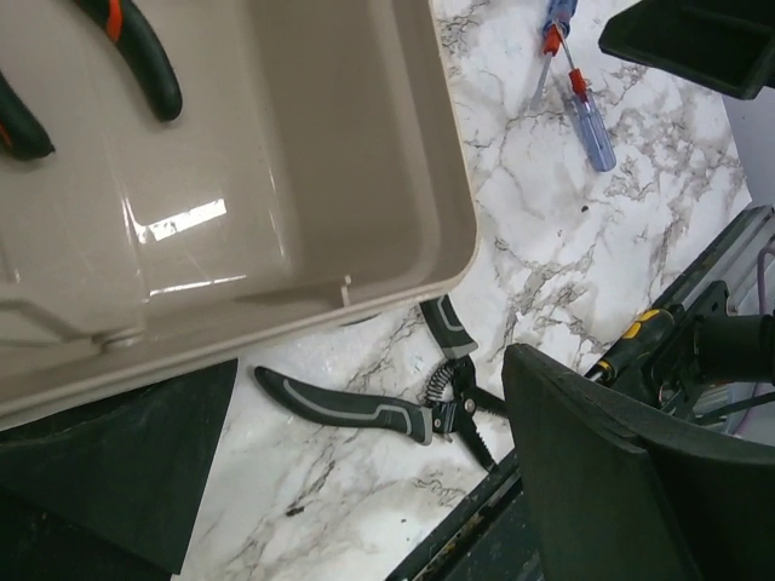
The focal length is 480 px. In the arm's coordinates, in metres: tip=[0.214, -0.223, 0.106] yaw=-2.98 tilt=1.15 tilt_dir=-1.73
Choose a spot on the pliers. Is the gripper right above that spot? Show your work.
Pliers: pixel (26, 138)
Spot straight below the gripper: (269, 363)
Gap right in the picture ≈ -0.097 m
Gap up in the picture ≈ 0.075 m
Picture right, in the arm's axes = (cos(yaw), sin(yaw)) = (cos(-2.98), sin(-2.98)) = (-0.987, -0.161)
Picture up, in the arm's axes = (-sin(yaw), cos(yaw)) = (0.161, -0.987)
Move = gap right × picture right + gap up × picture up = -0.097 × (-0.987, -0.161) + 0.075 × (0.161, -0.987) = (0.108, -0.058) m
Goal = tip + move = (0.214, -0.223) + (0.108, -0.058) = (0.322, -0.281) m
Distance to move = √(0.108² + (-0.058)²) = 0.123 m
Lined up (within 0.02 m)? 0.123 ≥ 0.02, so no
